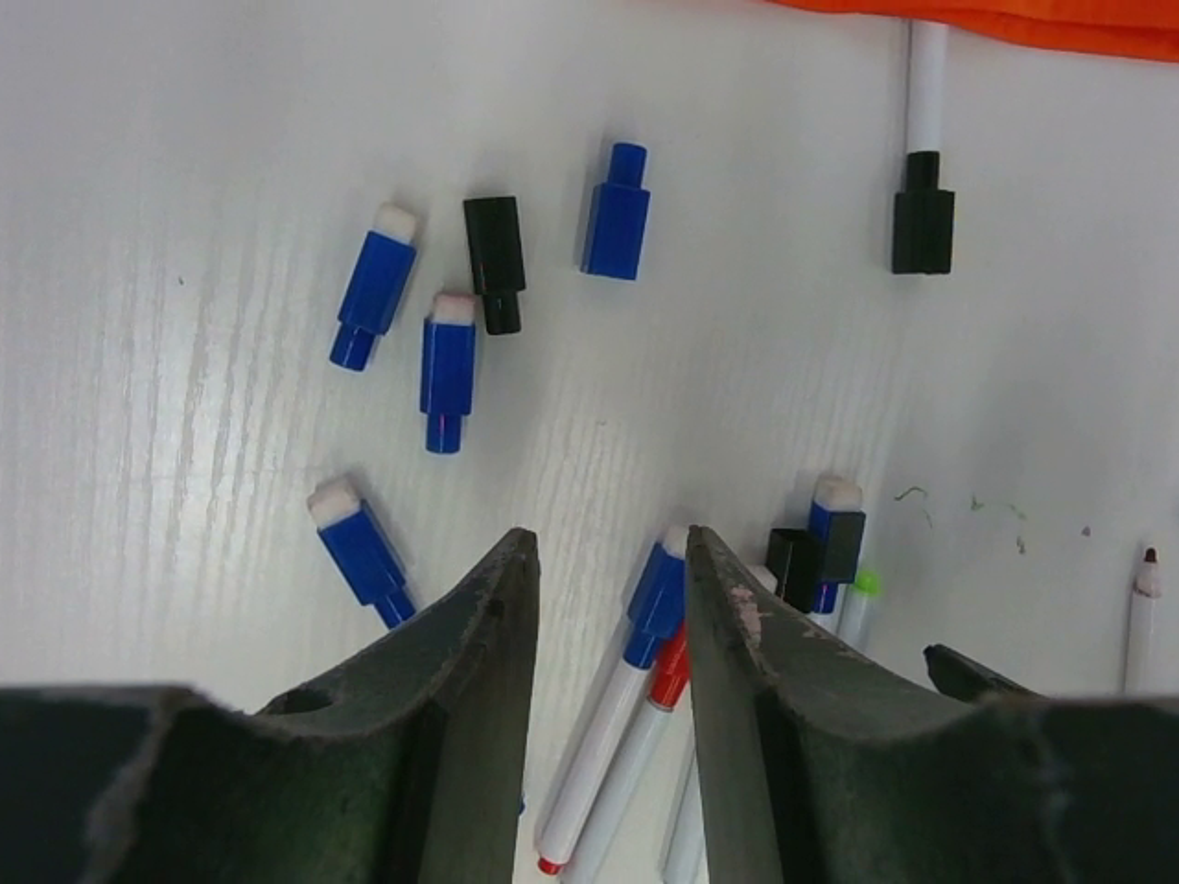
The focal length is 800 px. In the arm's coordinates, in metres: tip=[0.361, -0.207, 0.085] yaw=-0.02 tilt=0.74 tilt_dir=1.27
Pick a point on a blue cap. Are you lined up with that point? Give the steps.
Blue cap: pixel (654, 612)
Spot straight below the gripper: (548, 464)
Error right in the picture ≈ 0.028 m
Error up in the picture ≈ -0.042 m
Picture right, in the arm's axes = (cos(yaw), sin(yaw)) = (cos(-0.02), sin(-0.02)) = (1.000, -0.020)
Picture up, in the arm's axes = (-sin(yaw), cos(yaw)) = (0.020, 1.000)
Move = error right · picture right + error up · picture up = 0.028 · (1.000, -0.020) + (-0.042) · (0.020, 1.000) = (0.027, -0.043) m
New position = tip + move = (0.361, -0.207) + (0.027, -0.043) = (0.388, -0.250) m
Length of the move = √(0.027² + (-0.043)²) = 0.051 m
Lined up (within 0.02 m)? 0.051 ≥ 0.02, so no
